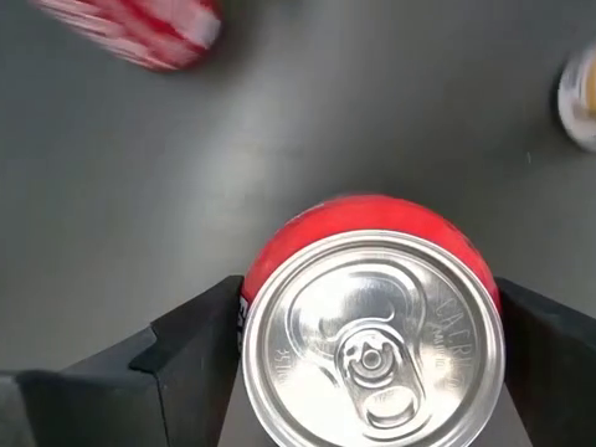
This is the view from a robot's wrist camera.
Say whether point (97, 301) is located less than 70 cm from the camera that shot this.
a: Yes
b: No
a

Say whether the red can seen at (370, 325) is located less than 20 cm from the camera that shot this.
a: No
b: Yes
b

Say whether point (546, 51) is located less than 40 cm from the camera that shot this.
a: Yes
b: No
a

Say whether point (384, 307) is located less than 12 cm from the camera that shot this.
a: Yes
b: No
a

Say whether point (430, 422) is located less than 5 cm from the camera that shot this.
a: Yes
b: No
b

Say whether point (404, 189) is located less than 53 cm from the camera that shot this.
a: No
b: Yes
b

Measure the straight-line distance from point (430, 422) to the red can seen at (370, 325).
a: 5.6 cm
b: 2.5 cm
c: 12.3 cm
b

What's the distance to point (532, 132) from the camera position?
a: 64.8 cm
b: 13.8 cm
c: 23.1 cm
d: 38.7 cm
c

